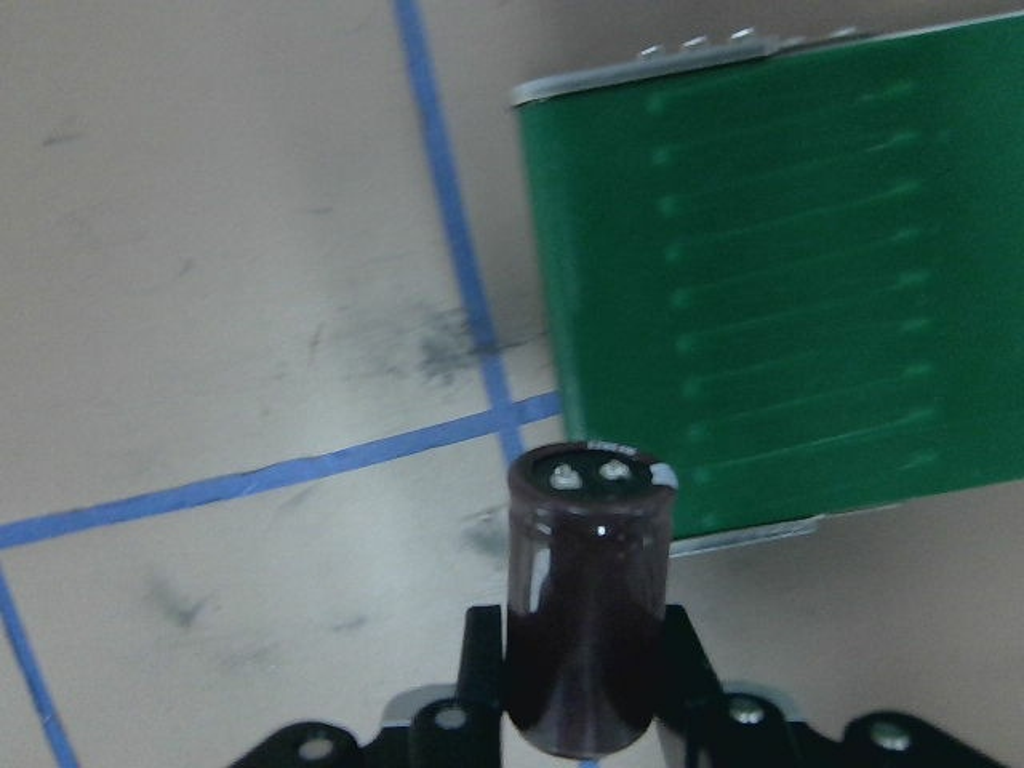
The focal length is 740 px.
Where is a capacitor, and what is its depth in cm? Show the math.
Pixel: (592, 503)
Edge pixels: (508, 599), (662, 602)
Span in pixels = sqrt((662 - 508)^2 + (602 - 599)^2) = 154 px
Actual span: about 2.9 cm
Distance from the camera = focal length * actual span / span in pixels = 740 * 2.9 / 154 = 13.9 cm
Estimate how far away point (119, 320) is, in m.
0.313
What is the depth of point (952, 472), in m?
0.247
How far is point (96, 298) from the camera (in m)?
0.311
